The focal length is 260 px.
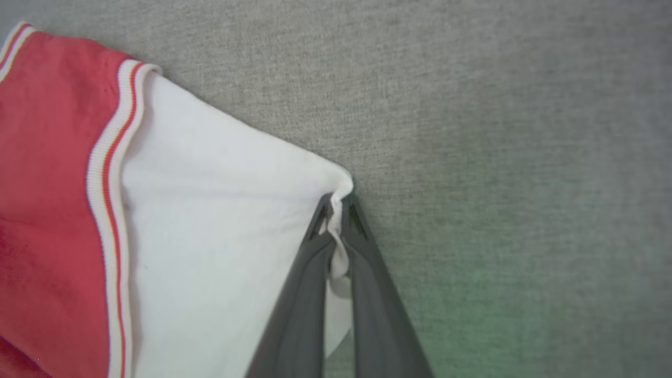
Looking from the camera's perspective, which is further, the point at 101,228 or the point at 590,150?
the point at 101,228

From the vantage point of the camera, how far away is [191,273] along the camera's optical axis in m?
0.11

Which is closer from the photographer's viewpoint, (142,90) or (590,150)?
(590,150)

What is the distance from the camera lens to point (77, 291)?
0.12m

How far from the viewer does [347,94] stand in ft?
0.29

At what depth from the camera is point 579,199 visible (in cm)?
7.4

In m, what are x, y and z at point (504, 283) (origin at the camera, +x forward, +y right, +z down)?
(0.080, 0.054, 0.031)

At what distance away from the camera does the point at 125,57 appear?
0.341 feet

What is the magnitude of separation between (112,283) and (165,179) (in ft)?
0.19

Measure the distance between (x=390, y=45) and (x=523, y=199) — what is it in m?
0.07

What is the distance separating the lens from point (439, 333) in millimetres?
86

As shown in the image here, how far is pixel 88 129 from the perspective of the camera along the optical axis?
0.347ft

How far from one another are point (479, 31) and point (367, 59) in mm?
36

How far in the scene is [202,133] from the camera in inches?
3.98

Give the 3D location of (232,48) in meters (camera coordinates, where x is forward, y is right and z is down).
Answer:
(0.099, -0.040, -0.054)

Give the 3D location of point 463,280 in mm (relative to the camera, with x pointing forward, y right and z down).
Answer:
(83, 42, 31)

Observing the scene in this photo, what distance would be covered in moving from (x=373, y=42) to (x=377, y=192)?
51 mm

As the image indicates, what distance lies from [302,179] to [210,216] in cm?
4.3

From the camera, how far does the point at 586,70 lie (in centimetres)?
7.3

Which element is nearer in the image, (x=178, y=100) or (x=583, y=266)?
(x=583, y=266)

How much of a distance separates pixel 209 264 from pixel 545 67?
13.8 cm
